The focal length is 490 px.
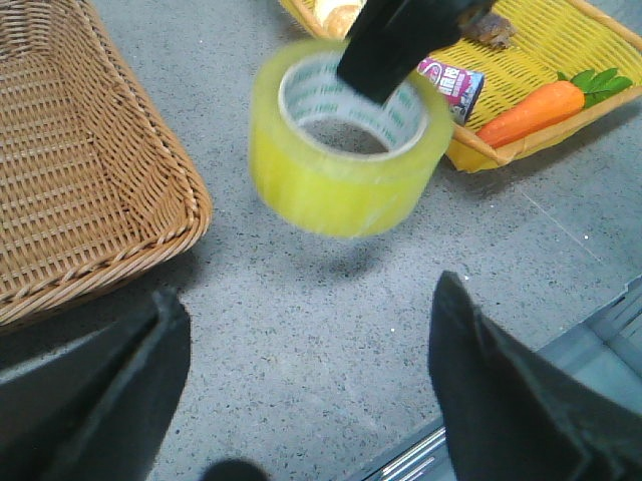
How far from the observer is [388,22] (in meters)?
0.250

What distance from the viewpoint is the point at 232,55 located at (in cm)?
52.0

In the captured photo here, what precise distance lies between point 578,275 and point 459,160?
4.83 inches

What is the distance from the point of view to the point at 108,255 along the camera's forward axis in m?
0.259

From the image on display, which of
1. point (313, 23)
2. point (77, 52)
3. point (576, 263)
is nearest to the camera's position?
point (576, 263)

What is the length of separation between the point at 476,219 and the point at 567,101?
0.499ft

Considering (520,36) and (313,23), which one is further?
(520,36)

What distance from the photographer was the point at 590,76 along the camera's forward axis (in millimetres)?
471

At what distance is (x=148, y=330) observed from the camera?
93 millimetres

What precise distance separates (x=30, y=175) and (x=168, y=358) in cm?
32.3

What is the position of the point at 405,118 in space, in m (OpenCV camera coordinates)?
(0.049, -0.058, 0.288)

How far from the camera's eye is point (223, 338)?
308mm

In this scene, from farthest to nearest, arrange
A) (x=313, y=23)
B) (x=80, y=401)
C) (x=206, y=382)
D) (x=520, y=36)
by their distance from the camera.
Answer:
(x=520, y=36), (x=313, y=23), (x=206, y=382), (x=80, y=401)

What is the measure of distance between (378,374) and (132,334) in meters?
0.238

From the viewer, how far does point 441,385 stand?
110mm

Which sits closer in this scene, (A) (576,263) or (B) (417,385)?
(B) (417,385)

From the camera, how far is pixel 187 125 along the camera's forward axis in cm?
43.7

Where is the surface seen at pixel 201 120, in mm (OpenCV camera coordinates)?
(-109, -88, 444)

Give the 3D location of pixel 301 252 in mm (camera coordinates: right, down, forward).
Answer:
(-15, 25, 358)

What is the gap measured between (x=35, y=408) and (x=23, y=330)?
272 millimetres

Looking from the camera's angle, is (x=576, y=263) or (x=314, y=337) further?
(x=576, y=263)

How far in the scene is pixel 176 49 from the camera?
20.30 inches

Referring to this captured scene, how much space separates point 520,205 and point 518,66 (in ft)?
0.710
